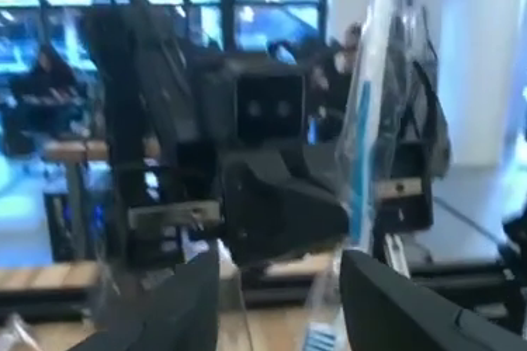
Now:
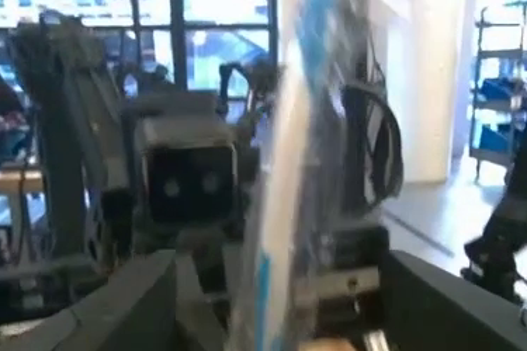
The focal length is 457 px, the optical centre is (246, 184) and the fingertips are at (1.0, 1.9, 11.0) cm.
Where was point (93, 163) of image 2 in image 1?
[163, 122]
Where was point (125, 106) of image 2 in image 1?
[192, 67]
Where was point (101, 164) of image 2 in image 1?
[171, 124]
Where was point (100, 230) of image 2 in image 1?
[171, 177]
